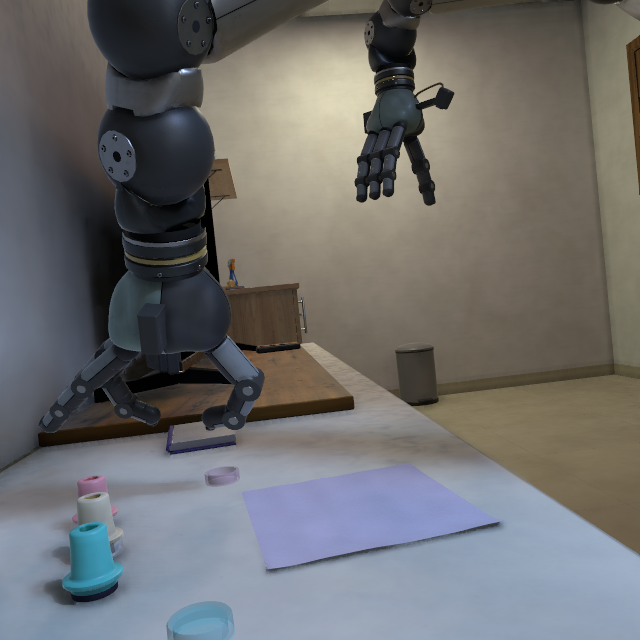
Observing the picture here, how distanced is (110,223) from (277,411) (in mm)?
726

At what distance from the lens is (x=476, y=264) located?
4.093 meters

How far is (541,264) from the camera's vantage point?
13.567ft

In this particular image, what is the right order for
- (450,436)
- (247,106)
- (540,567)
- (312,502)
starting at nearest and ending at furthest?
(540,567)
(312,502)
(450,436)
(247,106)

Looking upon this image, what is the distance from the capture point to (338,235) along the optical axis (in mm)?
4002

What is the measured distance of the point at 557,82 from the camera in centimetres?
412.5

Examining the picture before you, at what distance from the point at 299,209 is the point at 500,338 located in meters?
1.628

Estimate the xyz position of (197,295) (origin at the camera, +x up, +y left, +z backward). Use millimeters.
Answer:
(18, 89, -438)

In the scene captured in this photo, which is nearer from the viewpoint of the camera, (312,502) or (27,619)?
(27,619)

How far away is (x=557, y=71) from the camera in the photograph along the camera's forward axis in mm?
4124

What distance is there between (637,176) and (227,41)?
156.61 inches

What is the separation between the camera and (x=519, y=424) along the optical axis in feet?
9.831

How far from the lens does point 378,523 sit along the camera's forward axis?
40.1cm

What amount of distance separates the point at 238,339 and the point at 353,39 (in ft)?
8.270

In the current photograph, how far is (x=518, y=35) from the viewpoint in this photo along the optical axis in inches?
161.19

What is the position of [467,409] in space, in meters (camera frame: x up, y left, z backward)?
(-0.523, -0.862, -3.505)

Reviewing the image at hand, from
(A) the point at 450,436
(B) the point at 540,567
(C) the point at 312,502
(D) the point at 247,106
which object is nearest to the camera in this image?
(B) the point at 540,567

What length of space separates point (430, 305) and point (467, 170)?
95.2cm

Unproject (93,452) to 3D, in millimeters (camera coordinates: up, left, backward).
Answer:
(-161, 275, -727)

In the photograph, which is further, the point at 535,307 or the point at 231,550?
the point at 535,307

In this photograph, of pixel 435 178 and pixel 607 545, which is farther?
pixel 435 178

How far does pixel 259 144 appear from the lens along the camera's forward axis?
394.4 centimetres

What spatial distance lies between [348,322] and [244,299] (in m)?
1.610
